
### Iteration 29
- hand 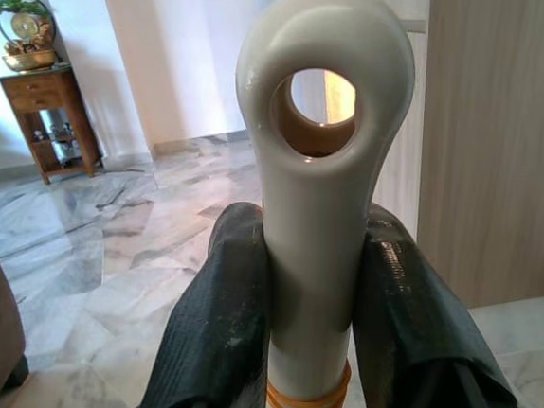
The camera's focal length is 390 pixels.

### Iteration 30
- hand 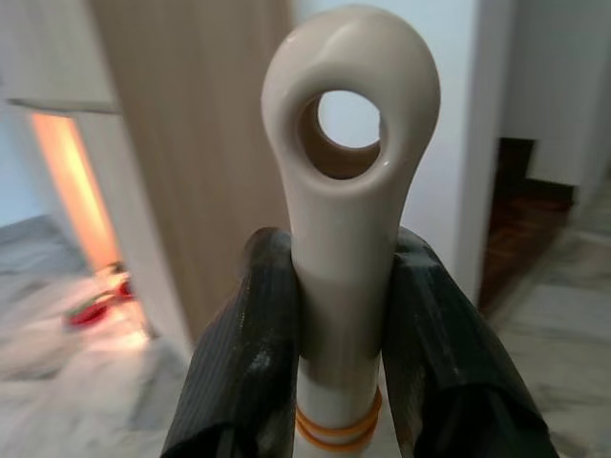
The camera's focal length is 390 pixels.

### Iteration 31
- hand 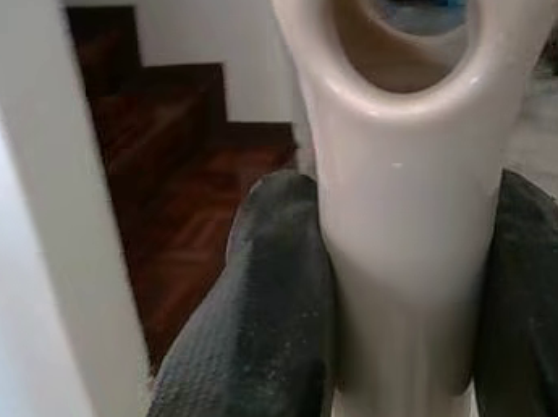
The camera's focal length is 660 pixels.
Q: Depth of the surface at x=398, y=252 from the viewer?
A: 0.070 meters from the camera.
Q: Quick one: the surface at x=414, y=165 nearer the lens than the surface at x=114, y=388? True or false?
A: True.
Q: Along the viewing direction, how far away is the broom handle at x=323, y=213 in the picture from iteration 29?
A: I'd estimate 0.066 meters.
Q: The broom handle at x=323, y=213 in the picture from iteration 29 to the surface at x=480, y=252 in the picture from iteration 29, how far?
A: Roughly 1.109 meters in a straight line.
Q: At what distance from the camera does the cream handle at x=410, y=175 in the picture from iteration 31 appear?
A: About 0.064 meters.
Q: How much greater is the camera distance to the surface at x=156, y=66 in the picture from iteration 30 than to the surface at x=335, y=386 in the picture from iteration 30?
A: Something like 0.685 meters.
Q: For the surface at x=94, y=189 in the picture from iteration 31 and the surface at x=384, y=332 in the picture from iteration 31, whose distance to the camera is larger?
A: That would be the surface at x=94, y=189 in the picture from iteration 31.
